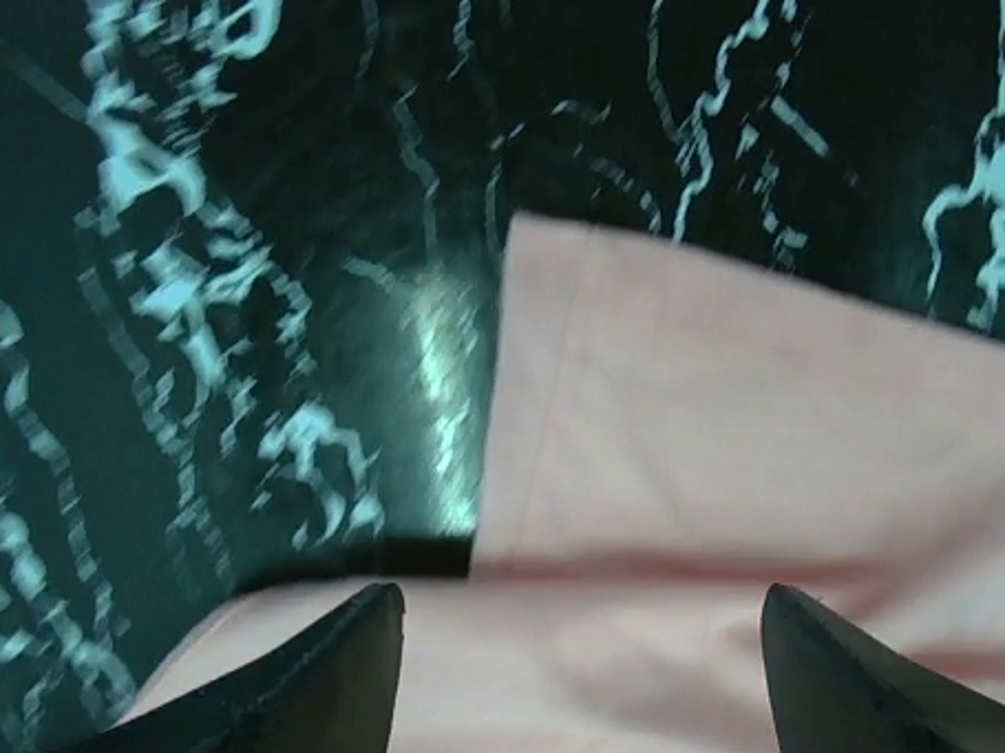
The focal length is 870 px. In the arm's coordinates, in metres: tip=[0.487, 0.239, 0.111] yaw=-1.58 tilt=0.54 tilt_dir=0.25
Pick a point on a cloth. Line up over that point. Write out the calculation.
Cloth: at (721, 429)
Spot straight below the gripper: (637, 444)
Offset right in the picture: about 0.023 m
Offset up in the picture: about 0.005 m
Picture right, in the arm's axes = (cos(yaw), sin(yaw)) = (cos(-1.58), sin(-1.58)) = (-0.009, -1.000)
Picture up, in the arm's axes = (-sin(yaw), cos(yaw)) = (1.000, -0.009)
Move = offset right * picture right + offset up * picture up = 0.023 * (-0.009, -1.000) + 0.005 * (1.000, -0.009) = (0.005, -0.023) m
Goal = tip + move = (0.487, 0.239) + (0.005, -0.023) = (0.492, 0.216) m
Length of the move = sqrt(0.005^2 + (-0.023)^2) = 0.024 m
Lined up to begin with (within 0.02 m)? 0.024 >= 0.02, so no
